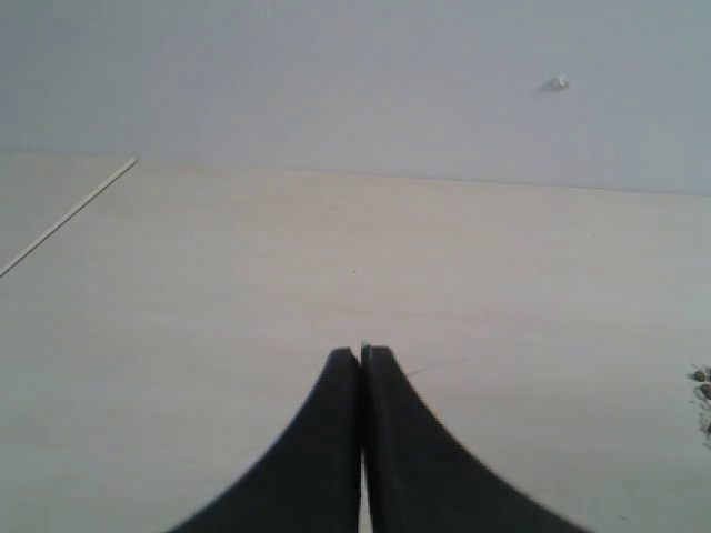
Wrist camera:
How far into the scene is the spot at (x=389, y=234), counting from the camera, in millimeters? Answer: 583 mm from the camera.
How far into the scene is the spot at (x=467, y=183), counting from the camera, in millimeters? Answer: 699 mm from the camera.
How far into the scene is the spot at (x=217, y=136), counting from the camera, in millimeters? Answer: 720 mm from the camera.
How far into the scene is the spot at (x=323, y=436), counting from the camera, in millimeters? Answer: 81 mm from the camera.
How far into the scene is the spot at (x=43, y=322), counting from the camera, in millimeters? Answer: 455 mm from the camera.
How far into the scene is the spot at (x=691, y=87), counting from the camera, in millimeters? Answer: 599 mm from the camera.
